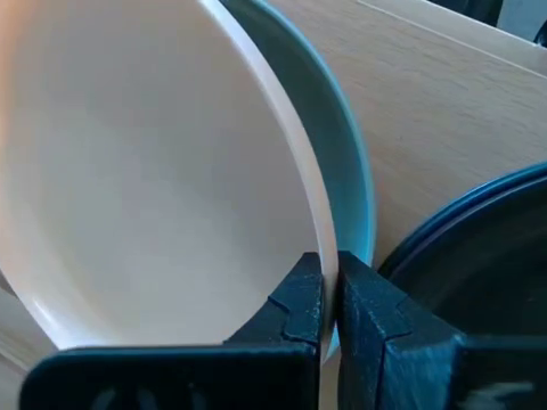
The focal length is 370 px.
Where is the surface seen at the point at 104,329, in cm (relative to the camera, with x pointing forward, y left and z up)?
(16.3, 7.3, -5.4)

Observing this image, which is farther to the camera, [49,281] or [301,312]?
[49,281]

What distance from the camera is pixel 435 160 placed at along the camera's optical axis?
152 mm

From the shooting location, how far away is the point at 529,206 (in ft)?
0.400

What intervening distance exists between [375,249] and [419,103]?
0.066 metres

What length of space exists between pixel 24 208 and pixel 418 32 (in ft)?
0.612

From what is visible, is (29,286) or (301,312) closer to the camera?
(301,312)

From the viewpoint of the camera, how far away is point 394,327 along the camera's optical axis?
62mm

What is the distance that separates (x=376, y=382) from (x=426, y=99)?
0.122 metres

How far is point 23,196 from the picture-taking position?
16.9cm

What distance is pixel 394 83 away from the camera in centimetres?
15.3

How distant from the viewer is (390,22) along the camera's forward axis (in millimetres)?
150

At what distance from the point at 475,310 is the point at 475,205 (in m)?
0.042

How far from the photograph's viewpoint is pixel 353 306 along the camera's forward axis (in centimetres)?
7.6

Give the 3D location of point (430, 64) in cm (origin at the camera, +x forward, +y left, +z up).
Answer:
(14.7, -6.4, 5.8)

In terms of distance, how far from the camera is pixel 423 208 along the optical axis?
15.7 cm

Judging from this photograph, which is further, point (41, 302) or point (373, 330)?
point (41, 302)
